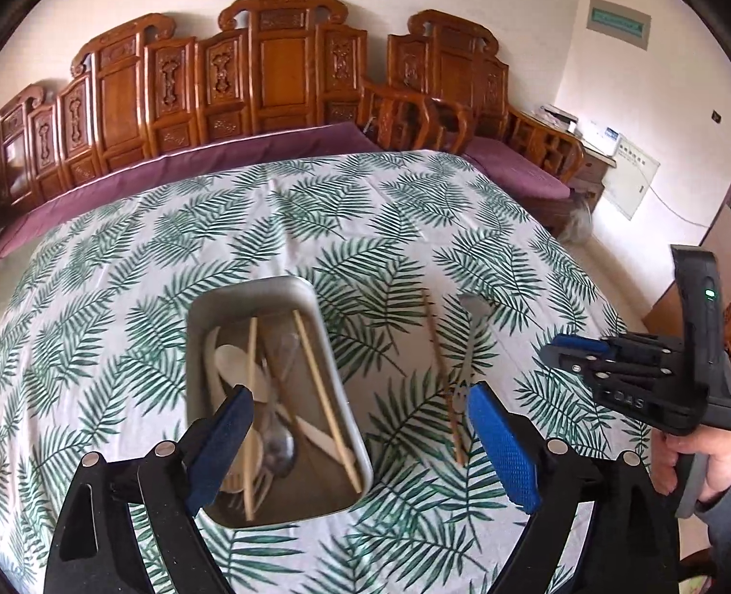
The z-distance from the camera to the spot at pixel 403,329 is 0.315m.
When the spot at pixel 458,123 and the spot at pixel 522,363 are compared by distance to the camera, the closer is the spot at pixel 522,363.
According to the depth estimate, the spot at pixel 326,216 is 0.439m from the camera.
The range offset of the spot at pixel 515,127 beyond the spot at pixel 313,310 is 0.944m.
